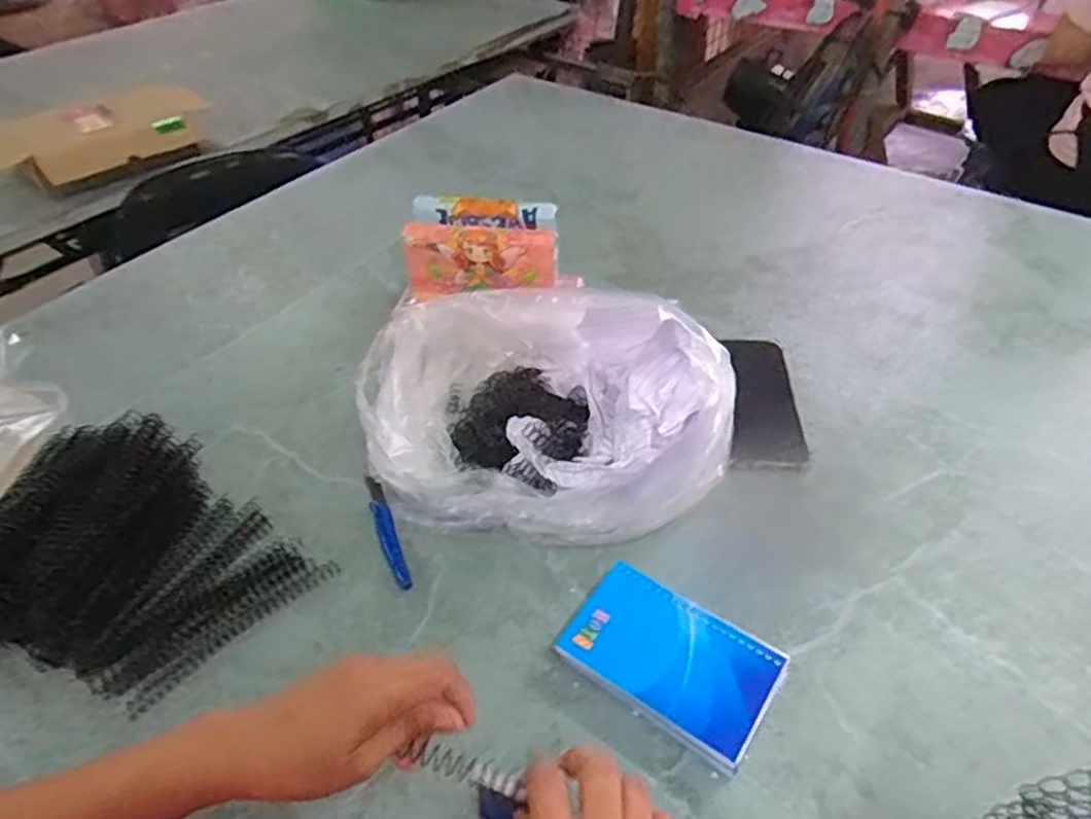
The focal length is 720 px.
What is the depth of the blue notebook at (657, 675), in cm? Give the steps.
Edge pixels: (587, 598), (762, 720)
Physical size ≈ 14.2 cm
Size in the image = √((762 - 587)² + (720 - 598)²) = 213 px
Depth = focal length × physical size / size in the image = 720 × 14.2 / 213 = 48.0 cm
